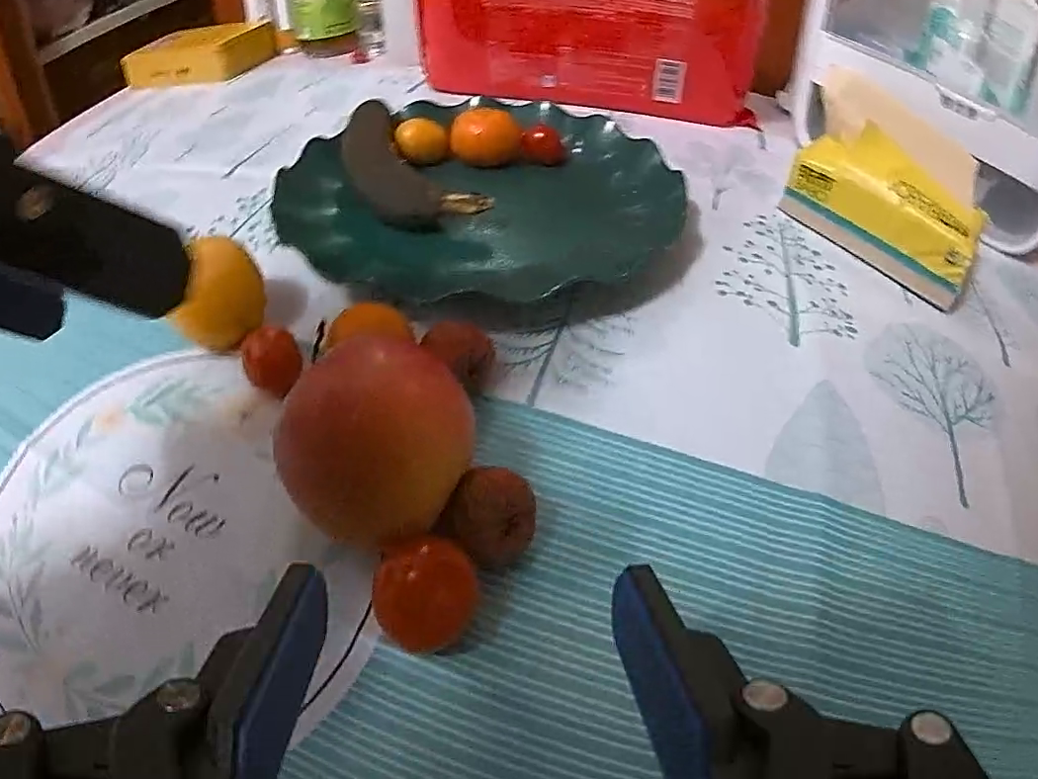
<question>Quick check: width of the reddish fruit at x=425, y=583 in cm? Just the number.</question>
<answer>3.2</answer>
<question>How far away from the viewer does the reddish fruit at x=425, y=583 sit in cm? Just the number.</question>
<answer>16.9</answer>
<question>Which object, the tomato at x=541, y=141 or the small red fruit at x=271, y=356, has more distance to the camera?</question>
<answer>tomato</answer>
